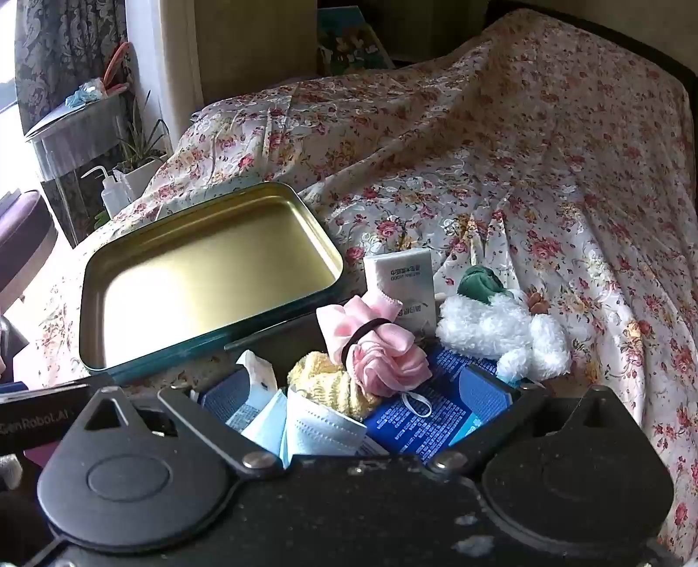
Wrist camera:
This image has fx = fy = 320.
Q: Say how far the point at (x=121, y=101) is from the point at (x=474, y=181).
A) 49.4 cm B) 98.4 cm
A: B) 98.4 cm
Q: I'm trying to tell which is farther from the camera, the point at (x=379, y=200) or the point at (x=277, y=83).
A) the point at (x=379, y=200) B) the point at (x=277, y=83)
A: B) the point at (x=277, y=83)
Q: Along the viewing direction, how far away is the point at (x=474, y=181)?
A) 99.0 cm B) 47.2 cm C) 207.6 cm
A: B) 47.2 cm
Q: Could you check which is nearer to the camera, the point at (x=538, y=307) or the point at (x=121, y=101)?
A) the point at (x=121, y=101) B) the point at (x=538, y=307)
A: B) the point at (x=538, y=307)
Q: distance camera the point at (x=624, y=250)
A) 18.1 cm B) 78.5 cm C) 37.7 cm
A: C) 37.7 cm
Q: How far is the point at (x=277, y=83) located from the point at (x=379, y=200)?
A) 25.1 cm B) 46.8 cm
A: B) 46.8 cm
Q: Camera-to-point at (x=156, y=152) range?
A) 100.6 cm B) 233.6 cm C) 66.0 cm D) 153.3 cm
A: C) 66.0 cm
